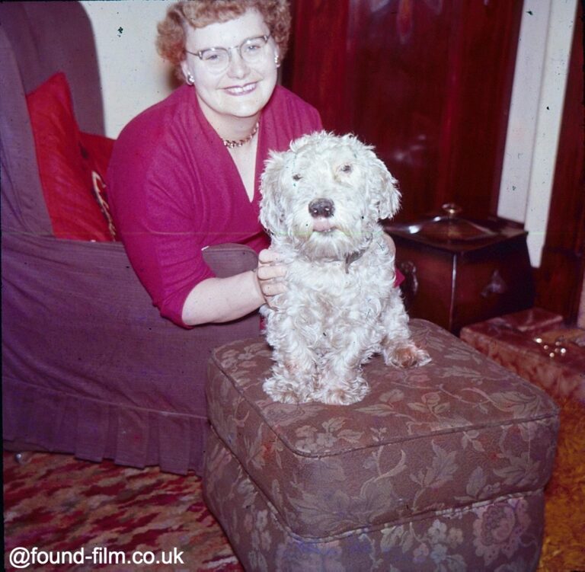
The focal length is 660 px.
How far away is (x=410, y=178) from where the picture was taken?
317 cm

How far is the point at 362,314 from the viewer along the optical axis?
1.78m

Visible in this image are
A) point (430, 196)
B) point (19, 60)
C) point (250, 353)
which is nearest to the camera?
point (250, 353)

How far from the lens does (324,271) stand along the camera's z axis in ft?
5.70

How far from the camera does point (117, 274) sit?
2.21 m

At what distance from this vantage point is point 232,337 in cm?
222

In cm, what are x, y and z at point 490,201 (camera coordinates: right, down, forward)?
(108, -46, 357)

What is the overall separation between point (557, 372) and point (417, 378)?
94 cm

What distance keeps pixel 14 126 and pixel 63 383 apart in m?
0.95

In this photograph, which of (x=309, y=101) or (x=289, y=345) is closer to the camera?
(x=289, y=345)

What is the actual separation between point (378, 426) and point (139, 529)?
107 centimetres

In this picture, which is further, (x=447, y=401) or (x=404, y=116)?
(x=404, y=116)

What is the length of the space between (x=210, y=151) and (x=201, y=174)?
0.08 m

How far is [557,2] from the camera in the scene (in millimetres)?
3191

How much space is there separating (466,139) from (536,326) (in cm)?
102

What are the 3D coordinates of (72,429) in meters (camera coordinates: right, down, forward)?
(-0.84, 0.55, 2.52)

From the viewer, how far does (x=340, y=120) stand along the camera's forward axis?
109 inches

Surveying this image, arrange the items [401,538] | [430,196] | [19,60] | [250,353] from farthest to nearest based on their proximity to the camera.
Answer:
[430,196], [19,60], [250,353], [401,538]

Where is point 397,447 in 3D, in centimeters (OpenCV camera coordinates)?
(26, 40, 162)

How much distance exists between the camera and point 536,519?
73.0 inches

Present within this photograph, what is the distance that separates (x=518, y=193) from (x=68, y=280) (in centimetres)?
239

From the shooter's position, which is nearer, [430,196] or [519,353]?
[519,353]

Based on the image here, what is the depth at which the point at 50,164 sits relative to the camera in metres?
2.30
